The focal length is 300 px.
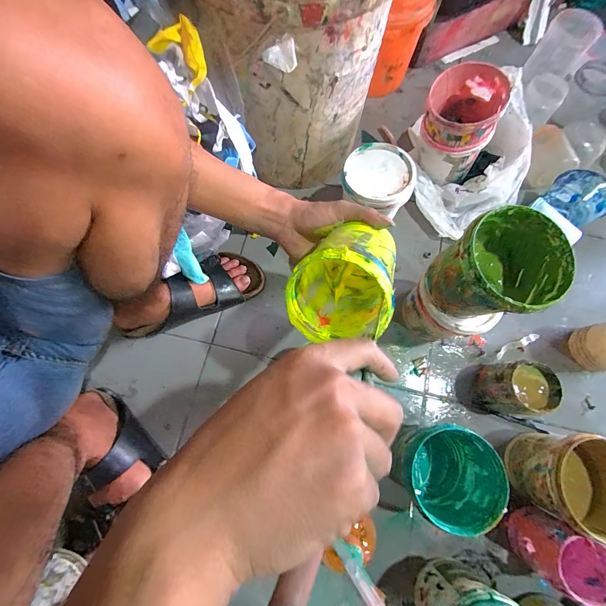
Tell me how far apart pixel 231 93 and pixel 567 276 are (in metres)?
0.49

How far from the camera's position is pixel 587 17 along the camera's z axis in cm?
61.6

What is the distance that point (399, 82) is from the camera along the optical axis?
2.383ft

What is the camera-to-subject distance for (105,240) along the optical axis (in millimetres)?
211

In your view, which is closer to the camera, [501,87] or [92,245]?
[92,245]

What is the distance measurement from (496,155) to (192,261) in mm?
658

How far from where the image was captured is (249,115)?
19.48 inches

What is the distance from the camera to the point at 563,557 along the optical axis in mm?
392

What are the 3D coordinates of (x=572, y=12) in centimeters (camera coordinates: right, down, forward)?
(56.4, -60.7, 62.3)

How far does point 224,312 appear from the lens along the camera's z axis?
0.58 metres

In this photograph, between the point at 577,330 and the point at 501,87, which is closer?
the point at 501,87

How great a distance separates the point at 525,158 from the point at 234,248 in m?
0.62

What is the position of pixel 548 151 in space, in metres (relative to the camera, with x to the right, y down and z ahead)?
(0.518, -0.318, 0.628)

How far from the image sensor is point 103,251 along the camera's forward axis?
219 mm

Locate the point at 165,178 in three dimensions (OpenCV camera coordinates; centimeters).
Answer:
(-9.3, -8.4, 20.0)

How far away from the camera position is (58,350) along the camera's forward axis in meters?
0.35

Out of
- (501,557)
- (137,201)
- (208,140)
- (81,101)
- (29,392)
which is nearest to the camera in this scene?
(81,101)

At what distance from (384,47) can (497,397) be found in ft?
2.40

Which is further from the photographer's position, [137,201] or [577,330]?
[577,330]

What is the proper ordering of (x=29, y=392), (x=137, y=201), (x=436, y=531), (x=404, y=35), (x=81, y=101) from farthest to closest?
(x=404, y=35) > (x=436, y=531) > (x=29, y=392) > (x=137, y=201) > (x=81, y=101)

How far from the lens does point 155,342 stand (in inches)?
21.99

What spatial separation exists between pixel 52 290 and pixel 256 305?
34.9cm

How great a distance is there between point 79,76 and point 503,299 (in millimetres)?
389
